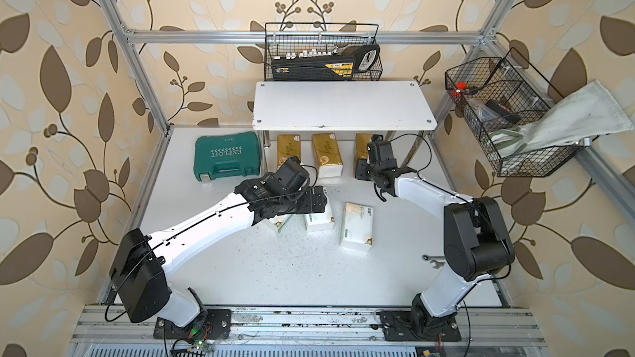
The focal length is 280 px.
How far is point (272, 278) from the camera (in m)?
0.841
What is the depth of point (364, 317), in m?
0.770
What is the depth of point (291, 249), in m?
0.890
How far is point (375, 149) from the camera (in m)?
0.771
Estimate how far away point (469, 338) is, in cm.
73.2
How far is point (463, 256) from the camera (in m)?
0.486
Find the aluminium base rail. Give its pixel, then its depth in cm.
(302, 326), 76.7 cm
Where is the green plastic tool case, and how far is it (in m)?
(218, 156), 1.066 m
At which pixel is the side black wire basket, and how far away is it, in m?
(482, 95), 0.895 m
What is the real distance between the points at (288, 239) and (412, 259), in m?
0.380
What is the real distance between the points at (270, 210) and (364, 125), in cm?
36.6
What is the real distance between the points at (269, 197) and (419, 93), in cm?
58.6
